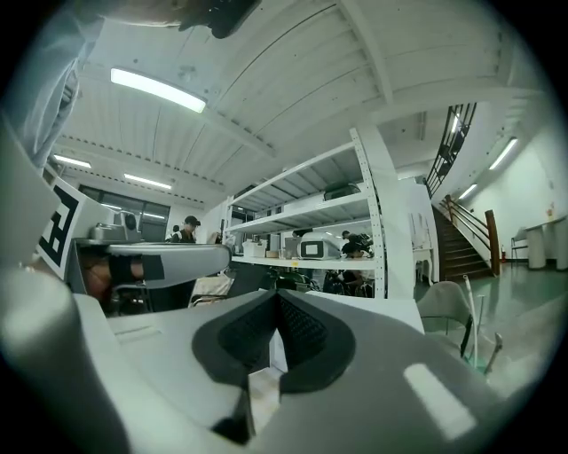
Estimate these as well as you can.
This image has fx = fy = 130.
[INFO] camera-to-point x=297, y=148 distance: 2.01 meters
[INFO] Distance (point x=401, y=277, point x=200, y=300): 1.69 meters
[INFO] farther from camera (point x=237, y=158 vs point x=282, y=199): Point x=237, y=158
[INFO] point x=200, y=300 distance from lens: 1.00 meters
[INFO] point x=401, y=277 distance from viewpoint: 0.79 meters
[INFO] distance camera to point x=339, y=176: 1.27 meters
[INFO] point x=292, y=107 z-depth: 1.41 meters
